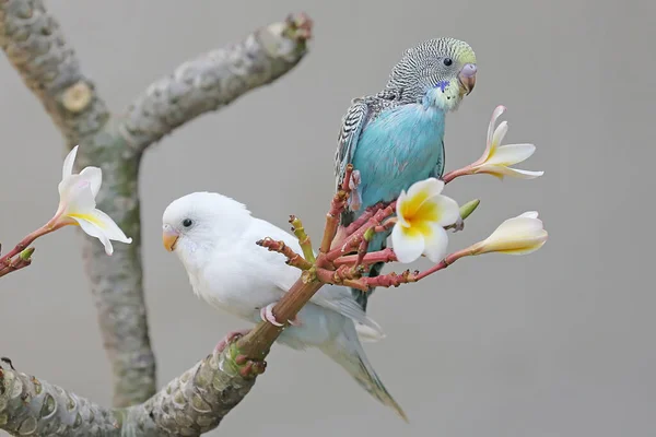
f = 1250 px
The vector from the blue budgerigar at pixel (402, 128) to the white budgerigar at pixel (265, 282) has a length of 13 centimetres.
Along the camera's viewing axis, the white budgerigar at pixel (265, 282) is 68 centimetres out.
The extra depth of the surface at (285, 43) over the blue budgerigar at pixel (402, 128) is 16 centimetres.
